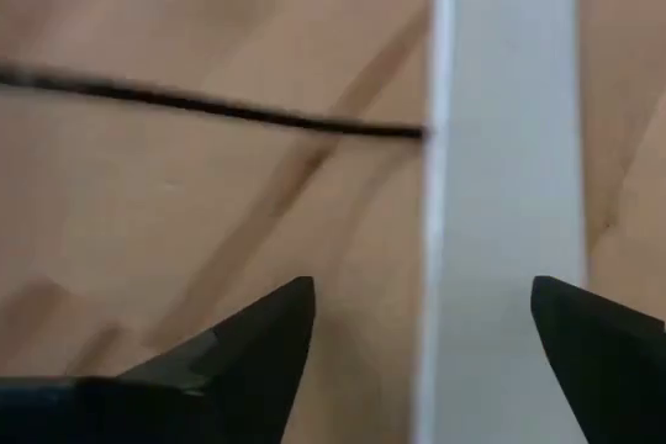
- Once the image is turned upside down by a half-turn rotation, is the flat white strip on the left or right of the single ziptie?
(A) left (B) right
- A
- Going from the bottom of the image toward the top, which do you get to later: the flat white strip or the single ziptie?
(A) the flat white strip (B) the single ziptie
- B
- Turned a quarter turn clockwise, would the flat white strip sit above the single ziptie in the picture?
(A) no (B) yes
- A
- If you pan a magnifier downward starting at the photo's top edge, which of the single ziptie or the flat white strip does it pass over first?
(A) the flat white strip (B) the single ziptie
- B
